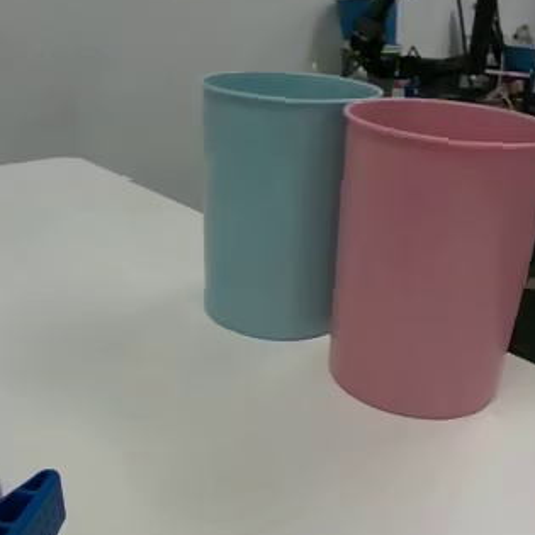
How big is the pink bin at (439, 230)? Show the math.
True size ≈ 26.5 cm
Opposite edges: (436, 416), (455, 102)
Size in pixels = √((455 - 436)² + (416 - 102)²) = 315 px
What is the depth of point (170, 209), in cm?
93.1
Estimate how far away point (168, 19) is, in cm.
174.3
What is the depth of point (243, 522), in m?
0.413
